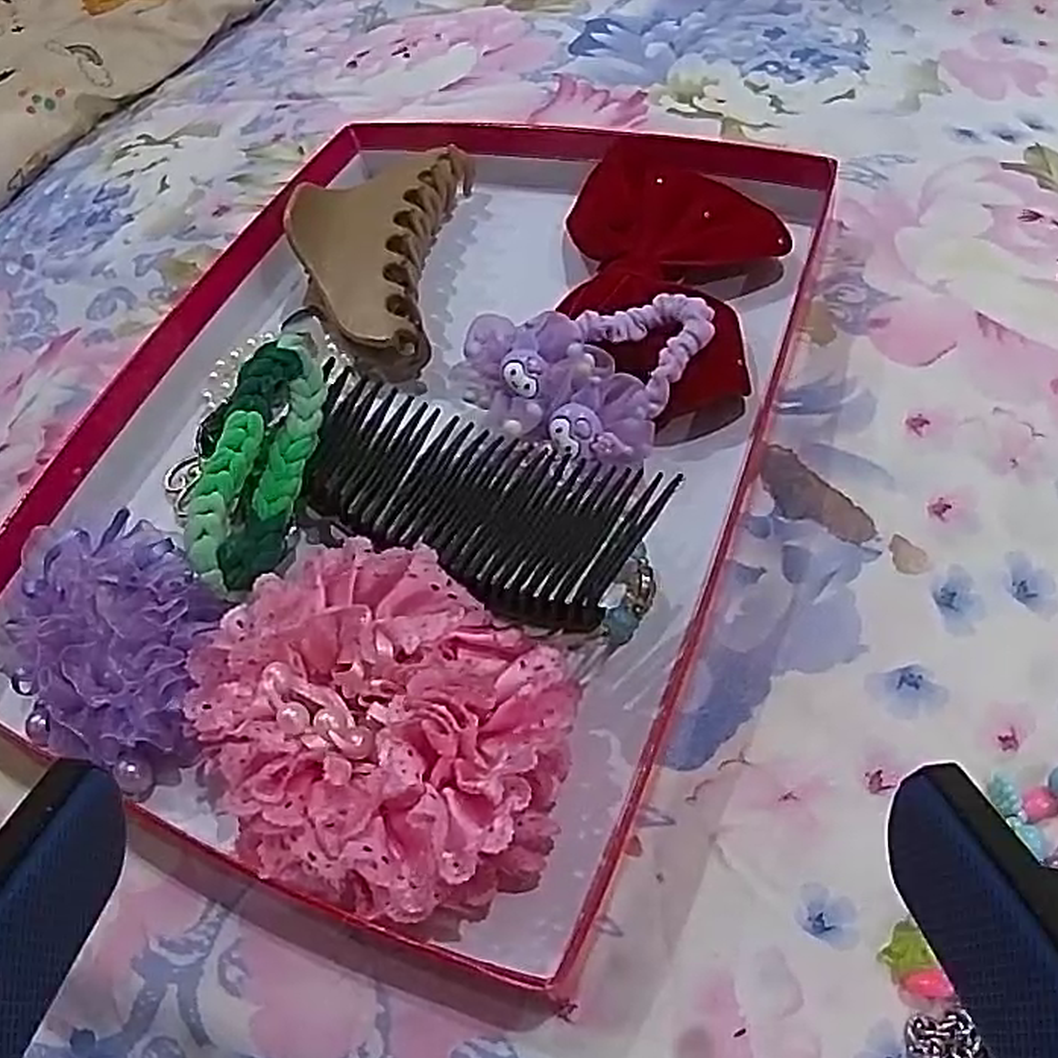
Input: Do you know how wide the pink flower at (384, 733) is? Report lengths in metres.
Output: Maybe 0.092 m.
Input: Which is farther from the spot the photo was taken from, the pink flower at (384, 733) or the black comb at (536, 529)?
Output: That's the black comb.
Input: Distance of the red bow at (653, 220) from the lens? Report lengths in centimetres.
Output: Its depth is about 31.5 cm.
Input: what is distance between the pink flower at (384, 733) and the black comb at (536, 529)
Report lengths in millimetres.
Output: roughly 65 mm
